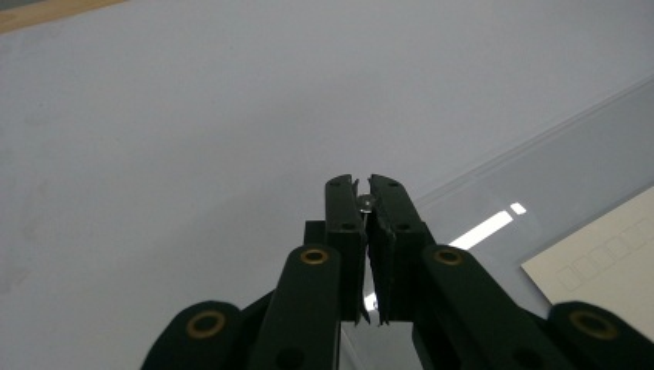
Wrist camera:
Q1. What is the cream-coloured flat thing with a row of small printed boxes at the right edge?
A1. An envelope or postcard.

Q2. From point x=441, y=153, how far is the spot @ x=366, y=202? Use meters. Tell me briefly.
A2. About 0.099 metres, straight-line.

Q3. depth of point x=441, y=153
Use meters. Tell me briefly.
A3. About 0.181 metres from the camera.

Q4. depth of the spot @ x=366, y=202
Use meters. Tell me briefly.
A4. Maybe 0.100 metres.

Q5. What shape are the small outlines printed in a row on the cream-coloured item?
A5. Small rectangles.

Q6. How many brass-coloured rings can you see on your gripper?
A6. There are four brass-coloured rings on the gripper.

